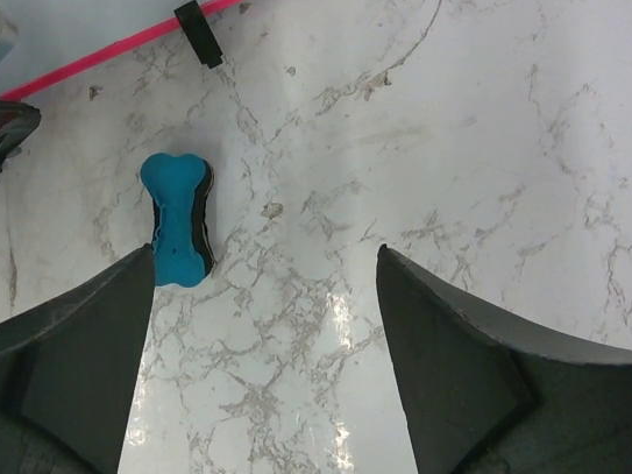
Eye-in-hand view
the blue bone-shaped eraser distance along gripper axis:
3 inches
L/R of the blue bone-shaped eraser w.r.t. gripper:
left
